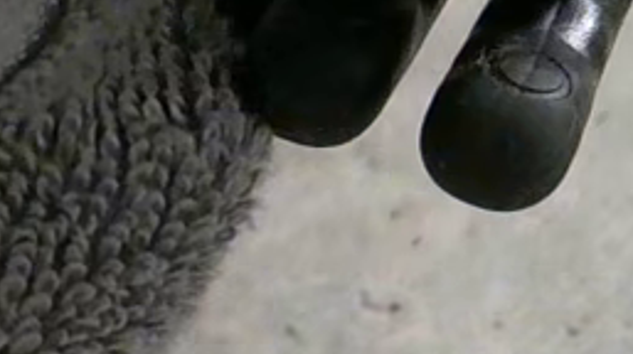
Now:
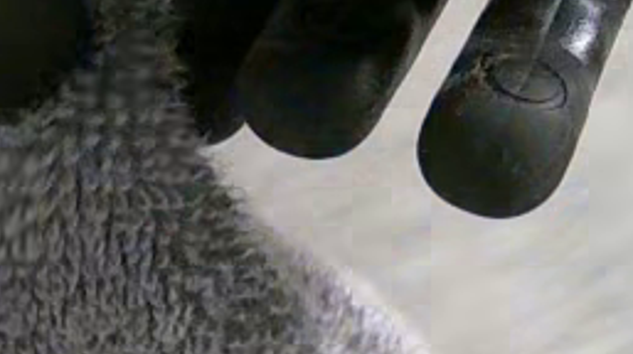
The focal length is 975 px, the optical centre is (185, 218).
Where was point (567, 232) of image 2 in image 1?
[550, 285]
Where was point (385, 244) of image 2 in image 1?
[380, 310]
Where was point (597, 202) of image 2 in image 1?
[573, 258]
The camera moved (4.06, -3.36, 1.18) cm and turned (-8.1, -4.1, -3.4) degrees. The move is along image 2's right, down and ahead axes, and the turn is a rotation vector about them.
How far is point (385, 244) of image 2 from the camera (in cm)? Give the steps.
In image 1: (380, 310)
Lens distortion: small
With the camera's turn undone = (380, 310) rotated by (8.1, 4.1, 3.4) degrees = (451, 186)
Parallax in x = 451 − 385 = 66 px
Pixels from centre = 451 − 185 = 266 px
Depth = (focal length × move right − pixels from centre × move ahead) ÷ parallax = (975 × 4.06 − 266 × 1.18) ÷ 66 = (3958.5 − 313.88) ÷ 66 = 3644.62 ÷ 66 = 55.2 cm
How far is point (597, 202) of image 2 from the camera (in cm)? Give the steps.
In image 1: (573, 258)
Lens distortion: small
With the camera's turn undone = (573, 258) rotated by (8.1, 4.1, 3.4) degrees = (658, 145)
Parallax in x = 658 − 597 = 61 px
Pixels from centre = 658 − 185 = 473 px
Depth = (focal length × move right − pixels from centre × move ahead) ÷ parallax = (975 × 4.06 − 473 × 1.18) ÷ 61 = (3958.5 − 558.14) ÷ 61 = 3400.36 ÷ 61 = 55.7 cm
